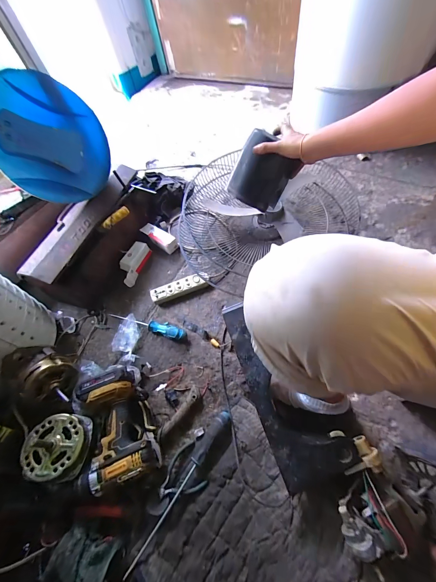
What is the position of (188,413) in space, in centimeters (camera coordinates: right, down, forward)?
(-6.8, 28.7, 57.9)

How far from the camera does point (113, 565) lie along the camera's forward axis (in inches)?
17.36

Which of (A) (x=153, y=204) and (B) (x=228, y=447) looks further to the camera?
(A) (x=153, y=204)

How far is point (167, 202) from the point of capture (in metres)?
0.899

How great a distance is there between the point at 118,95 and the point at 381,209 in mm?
1759

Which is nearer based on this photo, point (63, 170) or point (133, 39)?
point (63, 170)

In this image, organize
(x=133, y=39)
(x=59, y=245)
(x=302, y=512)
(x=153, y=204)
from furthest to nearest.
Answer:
(x=133, y=39)
(x=153, y=204)
(x=59, y=245)
(x=302, y=512)

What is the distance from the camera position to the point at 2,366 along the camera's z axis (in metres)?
0.543

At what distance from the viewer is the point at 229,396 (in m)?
0.589

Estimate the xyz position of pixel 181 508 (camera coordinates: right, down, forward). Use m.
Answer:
(-0.070, 0.423, 0.480)

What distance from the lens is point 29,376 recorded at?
0.516m

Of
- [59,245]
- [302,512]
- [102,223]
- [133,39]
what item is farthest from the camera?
[133,39]

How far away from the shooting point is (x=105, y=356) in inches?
26.52

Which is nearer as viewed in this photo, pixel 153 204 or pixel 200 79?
pixel 153 204

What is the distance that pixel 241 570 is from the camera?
1.414 feet

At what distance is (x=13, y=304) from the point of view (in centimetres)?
56.4

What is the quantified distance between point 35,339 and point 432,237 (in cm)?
113.5

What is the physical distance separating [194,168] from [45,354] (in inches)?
36.01

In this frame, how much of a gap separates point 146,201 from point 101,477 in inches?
30.21

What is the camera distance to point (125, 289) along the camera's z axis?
77.3 cm

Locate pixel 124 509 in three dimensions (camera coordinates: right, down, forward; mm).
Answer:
(-186, 433, 489)

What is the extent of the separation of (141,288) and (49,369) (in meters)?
0.325

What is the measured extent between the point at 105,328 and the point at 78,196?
0.402 metres
